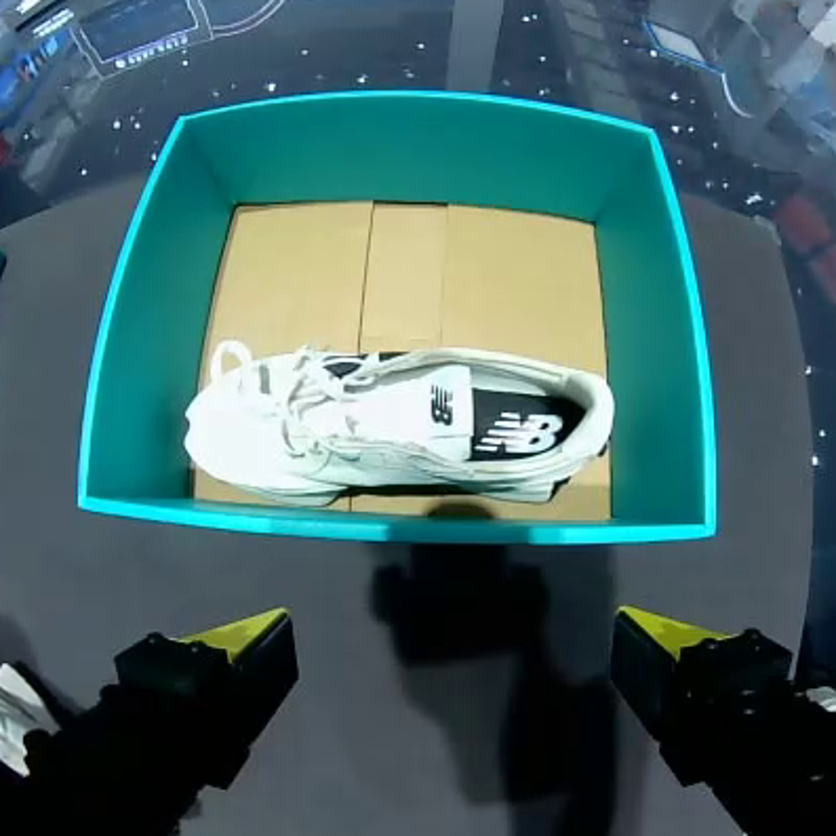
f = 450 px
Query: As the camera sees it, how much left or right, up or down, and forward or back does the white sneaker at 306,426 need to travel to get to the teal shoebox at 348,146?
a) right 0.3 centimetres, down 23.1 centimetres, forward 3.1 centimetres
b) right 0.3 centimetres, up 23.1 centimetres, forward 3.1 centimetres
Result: b) right 0.3 centimetres, up 23.1 centimetres, forward 3.1 centimetres
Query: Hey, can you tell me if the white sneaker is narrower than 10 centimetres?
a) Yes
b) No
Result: a) Yes
